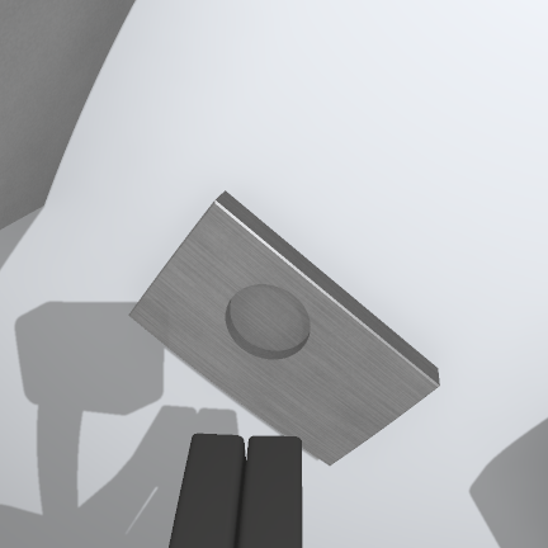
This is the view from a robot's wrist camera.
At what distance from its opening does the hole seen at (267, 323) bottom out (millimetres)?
4

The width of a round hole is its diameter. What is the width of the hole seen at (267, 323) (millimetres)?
23

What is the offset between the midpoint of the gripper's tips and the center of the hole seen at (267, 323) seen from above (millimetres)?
11

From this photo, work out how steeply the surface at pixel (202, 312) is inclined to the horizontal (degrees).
0

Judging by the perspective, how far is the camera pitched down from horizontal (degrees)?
62

